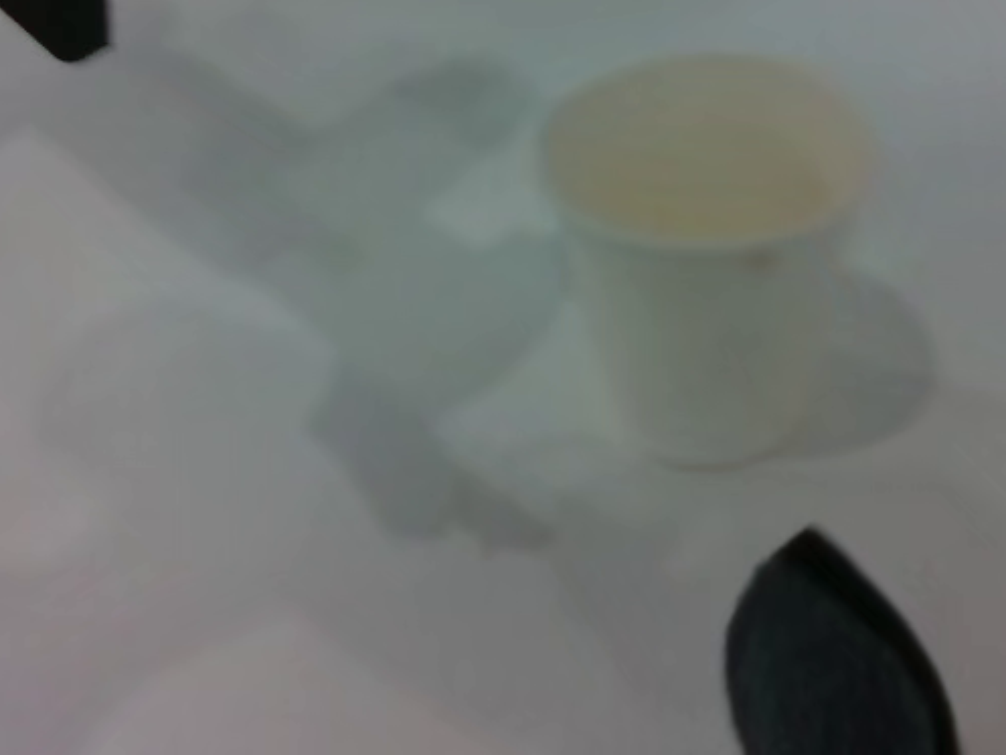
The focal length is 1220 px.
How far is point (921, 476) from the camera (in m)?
0.305
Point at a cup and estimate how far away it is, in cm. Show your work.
Location: (707, 177)
Edges: (680, 57), (781, 441)
Size in the image = sqrt((781 - 680)^2 + (441 - 57)^2) = 397 px
Real size ≈ 10.1 cm
Distance from the camera = focal length * real size / size in the image = 1220 * 10.1 / 397 = 31.0 cm
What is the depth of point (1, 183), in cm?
43.5
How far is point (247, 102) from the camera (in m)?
0.456
